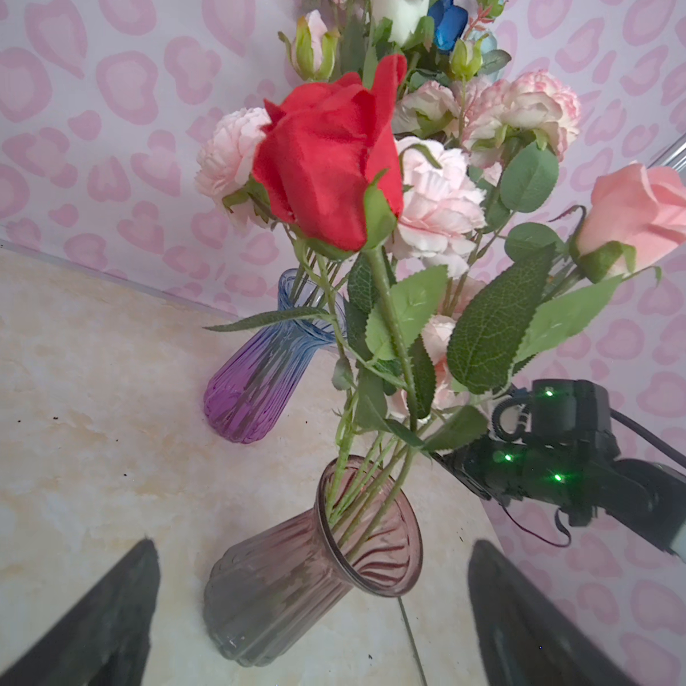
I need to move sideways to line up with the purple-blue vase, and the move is 70 millimetres to the left.
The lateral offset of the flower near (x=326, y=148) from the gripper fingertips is 7 millimetres to the right.
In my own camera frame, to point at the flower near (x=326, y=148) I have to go up.
